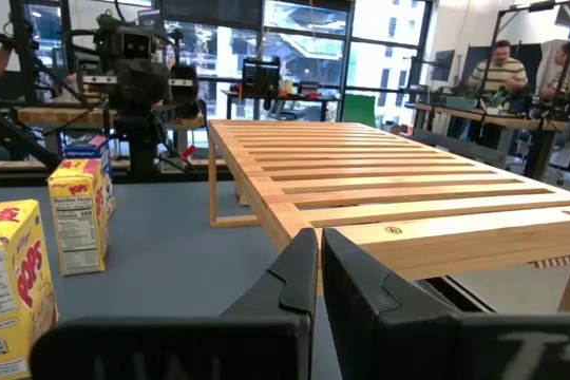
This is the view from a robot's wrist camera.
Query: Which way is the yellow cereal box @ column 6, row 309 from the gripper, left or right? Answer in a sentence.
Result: Relative to the gripper, the yellow cereal box @ column 6, row 309 is on the left.
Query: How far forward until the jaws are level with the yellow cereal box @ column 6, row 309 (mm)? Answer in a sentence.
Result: The yellow cereal box @ column 6, row 309 lies ahead of the gripper tips, along the gripper axis, by 57 mm.
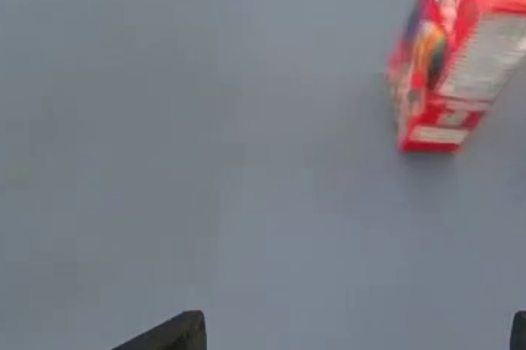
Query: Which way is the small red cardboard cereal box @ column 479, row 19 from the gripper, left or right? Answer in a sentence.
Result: Relative to the gripper, the small red cardboard cereal box @ column 479, row 19 is on the right.
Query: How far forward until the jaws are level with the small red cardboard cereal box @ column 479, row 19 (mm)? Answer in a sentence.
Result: The small red cardboard cereal box @ column 479, row 19 lies ahead of the gripper tips, along the gripper axis, by 156 mm.
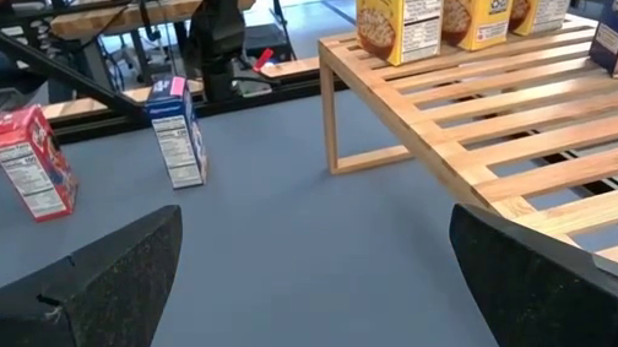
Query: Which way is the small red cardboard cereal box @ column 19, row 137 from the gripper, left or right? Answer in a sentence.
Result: Relative to the gripper, the small red cardboard cereal box @ column 19, row 137 is on the left.
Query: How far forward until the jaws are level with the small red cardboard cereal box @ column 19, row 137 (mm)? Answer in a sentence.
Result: The small red cardboard cereal box @ column 19, row 137 lies ahead of the gripper tips, along the gripper axis, by 309 mm.
